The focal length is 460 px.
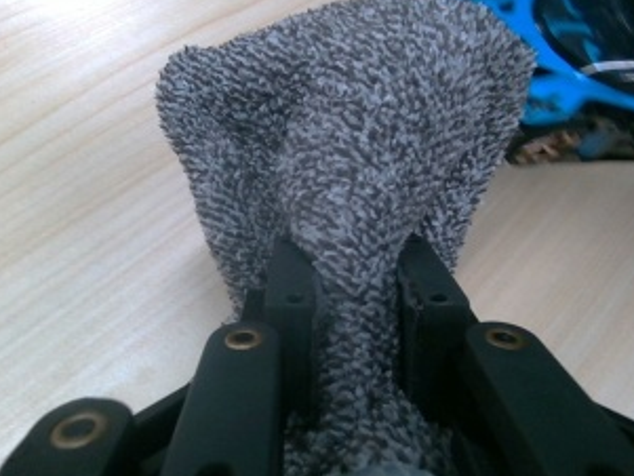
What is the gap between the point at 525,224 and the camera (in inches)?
8.61

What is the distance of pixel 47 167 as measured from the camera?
0.184m

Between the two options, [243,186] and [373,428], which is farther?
[243,186]

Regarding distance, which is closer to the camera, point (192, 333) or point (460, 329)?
point (460, 329)

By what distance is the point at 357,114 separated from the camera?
9.5 cm

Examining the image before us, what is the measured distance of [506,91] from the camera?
0.100 metres

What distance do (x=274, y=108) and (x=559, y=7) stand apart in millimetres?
90

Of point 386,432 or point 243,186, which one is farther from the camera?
point 243,186

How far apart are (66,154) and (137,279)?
0.063 meters

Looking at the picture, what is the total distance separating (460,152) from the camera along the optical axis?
0.105m

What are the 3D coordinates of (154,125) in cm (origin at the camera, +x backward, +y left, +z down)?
(-20.0, 7.2, -5.0)

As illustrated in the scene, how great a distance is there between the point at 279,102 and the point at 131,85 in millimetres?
131

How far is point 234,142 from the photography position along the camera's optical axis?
11.1 centimetres

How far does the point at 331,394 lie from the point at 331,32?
7.7cm

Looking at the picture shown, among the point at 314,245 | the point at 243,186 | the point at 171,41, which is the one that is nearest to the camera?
the point at 314,245

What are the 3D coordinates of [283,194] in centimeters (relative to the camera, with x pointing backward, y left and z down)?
(-9.9, 0.7, -0.9)

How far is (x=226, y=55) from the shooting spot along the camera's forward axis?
10.5 centimetres

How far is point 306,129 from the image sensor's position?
98 millimetres

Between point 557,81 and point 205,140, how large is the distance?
84mm

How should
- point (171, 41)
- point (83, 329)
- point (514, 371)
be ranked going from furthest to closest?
point (171, 41)
point (83, 329)
point (514, 371)

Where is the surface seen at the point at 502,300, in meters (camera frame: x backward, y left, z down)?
(-0.203, -0.081, 0.027)

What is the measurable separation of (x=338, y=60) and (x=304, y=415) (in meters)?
0.072

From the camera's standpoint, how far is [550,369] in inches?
2.51
